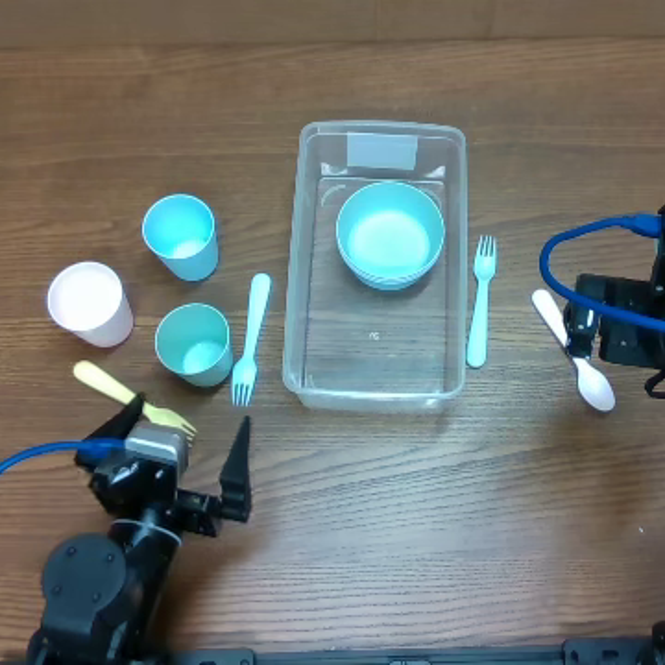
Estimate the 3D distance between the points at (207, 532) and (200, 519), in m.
0.030
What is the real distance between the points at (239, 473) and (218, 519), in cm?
5.5
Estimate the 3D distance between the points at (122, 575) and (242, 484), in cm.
13.3
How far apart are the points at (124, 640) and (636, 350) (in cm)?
44.7
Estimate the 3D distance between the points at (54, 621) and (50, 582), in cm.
2.6
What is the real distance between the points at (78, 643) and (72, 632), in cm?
2.5
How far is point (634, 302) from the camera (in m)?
0.648
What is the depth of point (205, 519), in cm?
68.7
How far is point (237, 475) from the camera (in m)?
0.682
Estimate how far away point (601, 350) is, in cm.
65.5
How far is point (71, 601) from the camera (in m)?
0.562
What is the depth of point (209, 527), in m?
0.701
